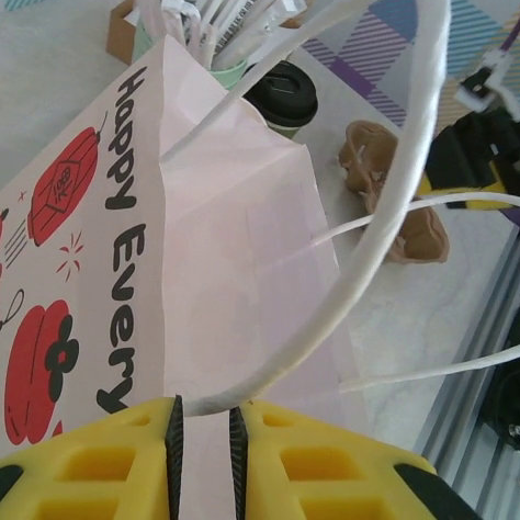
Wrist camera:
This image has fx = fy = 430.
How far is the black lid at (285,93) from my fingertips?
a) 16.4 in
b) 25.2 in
a)
